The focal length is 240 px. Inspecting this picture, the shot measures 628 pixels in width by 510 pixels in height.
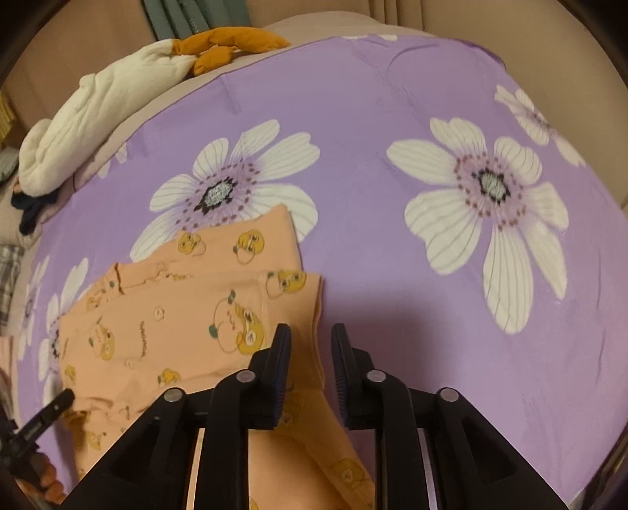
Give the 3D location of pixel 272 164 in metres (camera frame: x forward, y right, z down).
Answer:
(0.246, -0.044, -0.116)

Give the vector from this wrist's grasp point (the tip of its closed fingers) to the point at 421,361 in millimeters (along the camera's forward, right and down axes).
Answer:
(7, 68, 22)

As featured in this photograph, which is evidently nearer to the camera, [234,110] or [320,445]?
[320,445]

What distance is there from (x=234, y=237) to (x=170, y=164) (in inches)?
8.96

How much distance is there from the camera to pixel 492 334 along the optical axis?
0.13m

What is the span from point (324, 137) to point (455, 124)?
0.18 meters

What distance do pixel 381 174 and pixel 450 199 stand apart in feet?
0.23

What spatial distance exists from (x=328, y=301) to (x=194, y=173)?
0.807 ft

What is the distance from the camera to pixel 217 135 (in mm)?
305

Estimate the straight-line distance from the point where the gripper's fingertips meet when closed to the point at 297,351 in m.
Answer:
0.03

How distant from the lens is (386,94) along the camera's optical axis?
27.6 centimetres

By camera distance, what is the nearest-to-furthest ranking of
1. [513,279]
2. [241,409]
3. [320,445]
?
[241,409]
[320,445]
[513,279]

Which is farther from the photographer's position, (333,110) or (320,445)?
(333,110)

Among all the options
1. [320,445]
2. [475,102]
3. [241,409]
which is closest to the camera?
[241,409]

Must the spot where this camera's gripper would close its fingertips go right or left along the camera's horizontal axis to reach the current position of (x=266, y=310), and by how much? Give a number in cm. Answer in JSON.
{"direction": "left", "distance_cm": 3.2}

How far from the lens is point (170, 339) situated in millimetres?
165

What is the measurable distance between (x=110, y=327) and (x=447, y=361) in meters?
0.30

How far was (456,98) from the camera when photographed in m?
0.26

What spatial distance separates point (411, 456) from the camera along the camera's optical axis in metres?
0.04

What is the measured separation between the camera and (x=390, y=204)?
0.640 ft

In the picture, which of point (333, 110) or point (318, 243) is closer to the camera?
point (318, 243)

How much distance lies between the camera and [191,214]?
235 mm

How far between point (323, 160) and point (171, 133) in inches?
12.16

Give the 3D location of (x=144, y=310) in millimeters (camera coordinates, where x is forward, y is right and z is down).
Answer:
(182, -155, 38)

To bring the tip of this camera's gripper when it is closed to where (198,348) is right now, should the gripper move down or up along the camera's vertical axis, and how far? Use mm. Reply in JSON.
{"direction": "down", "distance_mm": 21}

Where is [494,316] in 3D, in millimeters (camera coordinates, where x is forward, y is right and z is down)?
(137, 130, 34)

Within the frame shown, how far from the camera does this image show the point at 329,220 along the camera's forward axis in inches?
7.77
